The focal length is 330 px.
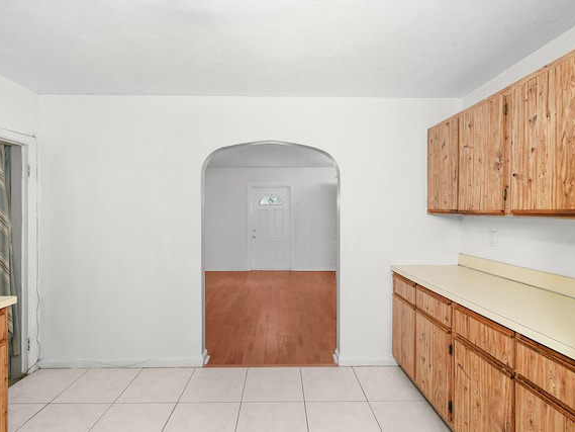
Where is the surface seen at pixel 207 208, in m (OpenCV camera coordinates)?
(-1.86, -0.16, 7.71)

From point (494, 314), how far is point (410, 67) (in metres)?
1.78

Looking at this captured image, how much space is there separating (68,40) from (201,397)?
2.64 m

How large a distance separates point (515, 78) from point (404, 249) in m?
1.58

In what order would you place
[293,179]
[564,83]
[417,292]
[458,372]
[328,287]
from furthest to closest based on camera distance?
[293,179] > [328,287] > [417,292] > [458,372] > [564,83]

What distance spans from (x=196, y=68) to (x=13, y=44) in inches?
45.0

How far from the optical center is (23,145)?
112 inches

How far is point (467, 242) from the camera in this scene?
10.1ft

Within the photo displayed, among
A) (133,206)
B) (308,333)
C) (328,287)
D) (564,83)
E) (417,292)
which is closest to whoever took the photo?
(564,83)

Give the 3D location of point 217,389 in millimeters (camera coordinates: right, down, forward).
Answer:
(-562, 1387, 2667)

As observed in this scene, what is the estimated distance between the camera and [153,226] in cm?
304

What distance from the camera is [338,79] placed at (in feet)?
8.81

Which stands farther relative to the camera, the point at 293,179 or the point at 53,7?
the point at 293,179

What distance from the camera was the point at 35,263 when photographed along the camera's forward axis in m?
2.95

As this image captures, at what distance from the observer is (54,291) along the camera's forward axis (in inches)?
118

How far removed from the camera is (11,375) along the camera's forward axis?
9.21 feet

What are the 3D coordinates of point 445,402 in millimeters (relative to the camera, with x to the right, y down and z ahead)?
(992, 1172, 2127)

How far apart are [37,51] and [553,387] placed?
3378 mm

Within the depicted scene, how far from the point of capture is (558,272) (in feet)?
6.93

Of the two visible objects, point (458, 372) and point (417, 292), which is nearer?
point (458, 372)

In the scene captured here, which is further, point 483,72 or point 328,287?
point 328,287

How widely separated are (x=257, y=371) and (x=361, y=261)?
1.36 metres

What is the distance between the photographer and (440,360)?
7.26 ft
